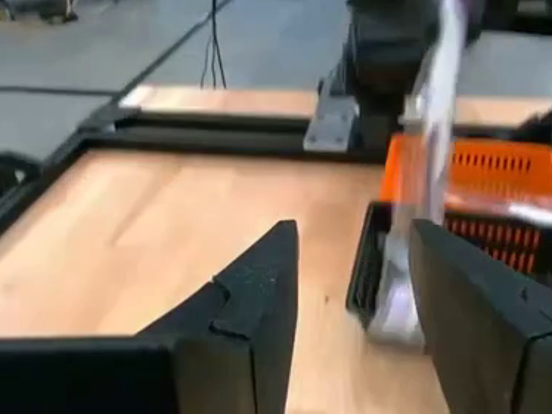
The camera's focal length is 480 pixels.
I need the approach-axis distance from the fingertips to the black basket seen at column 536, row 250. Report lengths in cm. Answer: It's 22.5 cm.
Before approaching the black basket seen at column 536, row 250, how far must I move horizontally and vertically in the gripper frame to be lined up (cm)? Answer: The gripper should go 16.7 cm to the right and 14.2 cm down.
